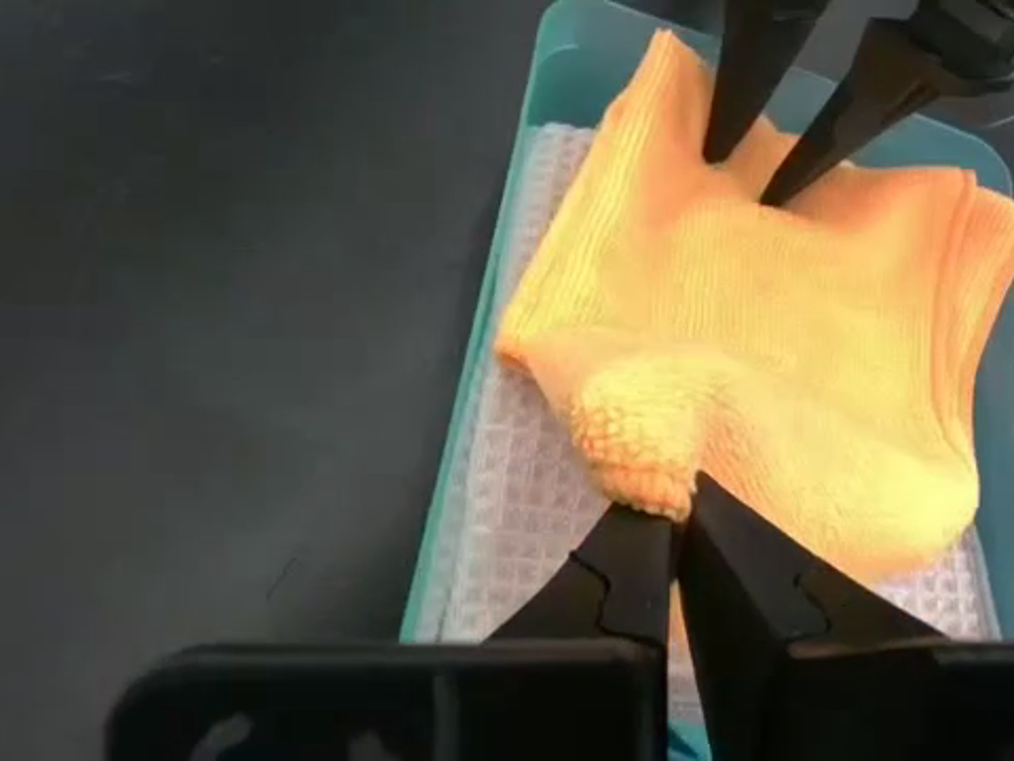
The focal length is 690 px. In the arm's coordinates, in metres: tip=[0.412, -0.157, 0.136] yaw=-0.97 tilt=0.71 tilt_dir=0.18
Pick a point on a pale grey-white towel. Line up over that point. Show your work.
Pale grey-white towel: at (512, 508)
Where the gripper would land: (528, 547)
Gap right in the picture ≈ -0.006 m
Gap up in the picture ≈ 0.011 m
Picture right, in the arm's axes = (cos(yaw), sin(yaw)) = (cos(-0.97), sin(-0.97)) = (0.565, -0.825)
Picture up, in the arm's axes = (-sin(yaw), cos(yaw)) = (0.825, 0.565)
Move = gap right · picture right + gap up · picture up = -0.006 · (0.565, -0.825) + 0.011 · (0.825, 0.565) = (0.006, 0.011) m
Target = tip + move = (0.412, -0.157) + (0.006, 0.011) = (0.418, -0.146) m
Length of the move = √(0.006² + 0.011²) = 0.013 m
Lined up already (within 0.02 m)? 0.013 < 0.02, so yes
